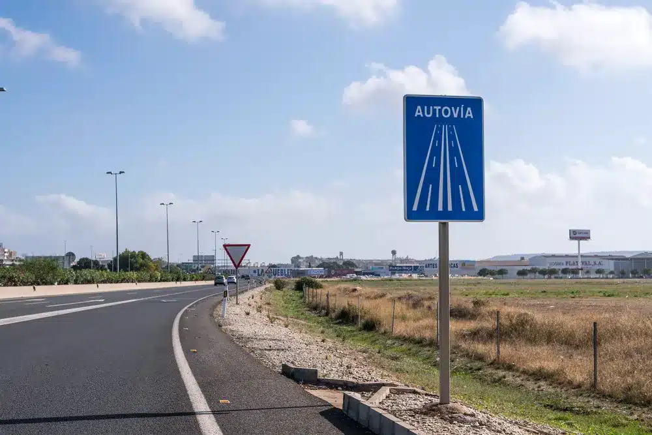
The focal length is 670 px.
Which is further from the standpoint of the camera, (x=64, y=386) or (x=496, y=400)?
(x=496, y=400)

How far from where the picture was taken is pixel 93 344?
15930 mm

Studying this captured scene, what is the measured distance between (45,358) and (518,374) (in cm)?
1113

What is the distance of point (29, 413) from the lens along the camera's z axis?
317 inches

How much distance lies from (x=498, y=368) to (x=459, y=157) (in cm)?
1160

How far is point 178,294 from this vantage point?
54219 millimetres

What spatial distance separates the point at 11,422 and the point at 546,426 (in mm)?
6695

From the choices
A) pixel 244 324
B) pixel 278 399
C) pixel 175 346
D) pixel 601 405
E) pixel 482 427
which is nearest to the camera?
pixel 482 427

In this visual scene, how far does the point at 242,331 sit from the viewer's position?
20.3 meters

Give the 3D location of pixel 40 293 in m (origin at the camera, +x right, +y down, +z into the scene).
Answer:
(-21.15, 5.66, 49.97)

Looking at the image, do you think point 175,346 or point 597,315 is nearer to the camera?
point 175,346

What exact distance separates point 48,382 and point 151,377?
1.53 meters

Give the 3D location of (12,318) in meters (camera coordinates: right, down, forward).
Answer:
(-11.10, 3.57, 23.83)

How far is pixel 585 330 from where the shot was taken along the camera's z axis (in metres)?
19.9

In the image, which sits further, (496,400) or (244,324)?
(244,324)

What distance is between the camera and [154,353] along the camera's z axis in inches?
561

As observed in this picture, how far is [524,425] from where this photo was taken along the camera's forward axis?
8.16 metres

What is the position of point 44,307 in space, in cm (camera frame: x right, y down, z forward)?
(-1322, 423, 3166)

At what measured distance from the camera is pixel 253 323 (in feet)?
80.9

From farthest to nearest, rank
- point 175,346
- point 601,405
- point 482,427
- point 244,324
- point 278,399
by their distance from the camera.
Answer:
point 244,324, point 175,346, point 601,405, point 278,399, point 482,427

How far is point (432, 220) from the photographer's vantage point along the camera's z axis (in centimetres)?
799

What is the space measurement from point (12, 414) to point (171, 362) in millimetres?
4861

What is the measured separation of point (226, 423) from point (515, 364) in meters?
12.0
